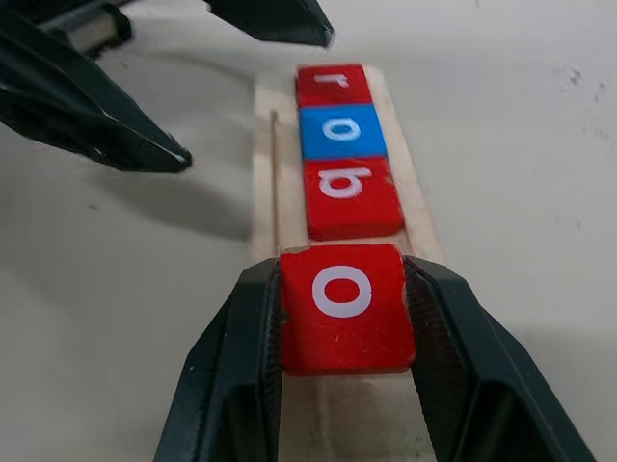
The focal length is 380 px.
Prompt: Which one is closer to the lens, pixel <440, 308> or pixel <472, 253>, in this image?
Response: pixel <440, 308>

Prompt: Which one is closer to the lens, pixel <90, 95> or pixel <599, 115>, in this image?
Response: pixel <90, 95>

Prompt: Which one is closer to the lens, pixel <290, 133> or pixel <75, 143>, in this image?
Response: pixel <75, 143>

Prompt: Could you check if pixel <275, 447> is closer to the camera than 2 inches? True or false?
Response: false

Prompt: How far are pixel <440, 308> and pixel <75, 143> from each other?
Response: 3.8 inches

